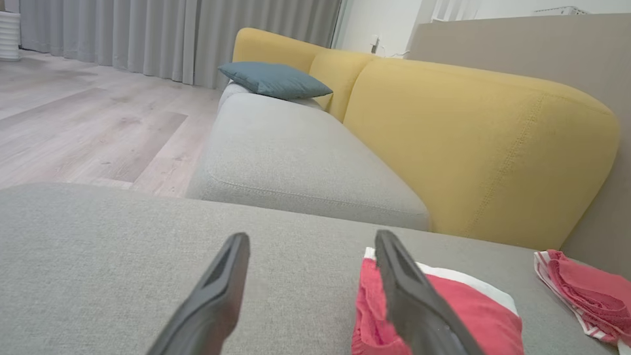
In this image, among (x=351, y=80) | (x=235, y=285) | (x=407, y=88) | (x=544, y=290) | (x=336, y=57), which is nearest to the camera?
(x=235, y=285)

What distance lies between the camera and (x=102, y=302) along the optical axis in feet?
0.796

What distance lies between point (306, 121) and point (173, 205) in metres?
0.846

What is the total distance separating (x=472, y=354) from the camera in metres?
0.061

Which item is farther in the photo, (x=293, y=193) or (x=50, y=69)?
(x=50, y=69)

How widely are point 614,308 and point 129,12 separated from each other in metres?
3.991

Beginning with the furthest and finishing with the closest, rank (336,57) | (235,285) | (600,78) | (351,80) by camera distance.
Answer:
1. (336,57)
2. (351,80)
3. (600,78)
4. (235,285)

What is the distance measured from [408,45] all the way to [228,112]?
122.3 centimetres

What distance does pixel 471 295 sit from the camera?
0.266m

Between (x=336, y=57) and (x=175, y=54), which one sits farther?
(x=175, y=54)

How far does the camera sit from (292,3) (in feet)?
11.481

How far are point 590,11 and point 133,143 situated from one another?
196.9cm

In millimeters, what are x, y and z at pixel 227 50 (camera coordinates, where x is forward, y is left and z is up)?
(3534, 938, 1339)

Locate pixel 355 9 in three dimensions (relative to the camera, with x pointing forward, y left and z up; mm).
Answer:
(2988, -353, 1475)

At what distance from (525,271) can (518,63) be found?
0.879 m

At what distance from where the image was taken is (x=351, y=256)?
39.3 centimetres

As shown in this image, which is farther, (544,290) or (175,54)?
(175,54)

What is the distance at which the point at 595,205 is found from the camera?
2.452 ft

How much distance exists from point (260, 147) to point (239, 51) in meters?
2.289

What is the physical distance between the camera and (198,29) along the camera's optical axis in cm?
340.4

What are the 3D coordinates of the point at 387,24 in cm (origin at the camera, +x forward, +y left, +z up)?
(223.3, -47.2, 100.6)

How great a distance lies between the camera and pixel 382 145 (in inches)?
47.54

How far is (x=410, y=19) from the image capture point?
190.3 centimetres
